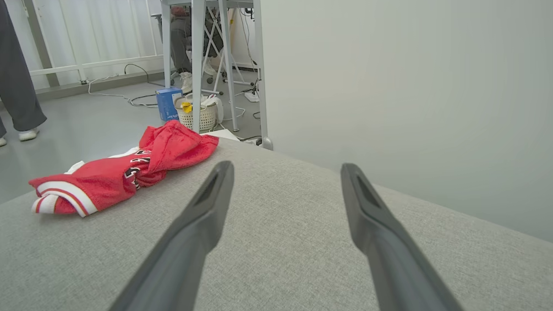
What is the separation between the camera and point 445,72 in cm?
42.6

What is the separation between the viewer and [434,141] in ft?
1.563

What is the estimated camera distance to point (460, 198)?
1.570 ft

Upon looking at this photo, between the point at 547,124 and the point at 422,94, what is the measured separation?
17.1cm

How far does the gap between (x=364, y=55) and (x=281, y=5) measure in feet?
0.770

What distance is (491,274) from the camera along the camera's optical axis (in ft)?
0.748

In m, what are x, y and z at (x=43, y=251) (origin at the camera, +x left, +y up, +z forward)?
(0.238, -0.099, 0.274)

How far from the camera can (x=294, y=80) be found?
25.71 inches

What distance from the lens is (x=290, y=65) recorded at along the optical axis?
64.4cm

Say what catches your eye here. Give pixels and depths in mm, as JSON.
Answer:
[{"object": "garment", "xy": [118, 170], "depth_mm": 324}, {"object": "pale wall", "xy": [448, 69], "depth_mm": 421}]

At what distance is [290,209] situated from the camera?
1.029 ft

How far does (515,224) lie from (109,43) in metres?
3.021

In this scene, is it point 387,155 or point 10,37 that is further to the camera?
point 10,37

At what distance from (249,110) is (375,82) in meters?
1.351

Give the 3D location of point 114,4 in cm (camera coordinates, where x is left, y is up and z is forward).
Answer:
(147.2, 137.7, 236.5)

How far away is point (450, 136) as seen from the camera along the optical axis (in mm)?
455

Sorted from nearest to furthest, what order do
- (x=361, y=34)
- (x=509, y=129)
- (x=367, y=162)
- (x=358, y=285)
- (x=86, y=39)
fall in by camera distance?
(x=358, y=285), (x=509, y=129), (x=361, y=34), (x=367, y=162), (x=86, y=39)

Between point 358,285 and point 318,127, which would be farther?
point 318,127
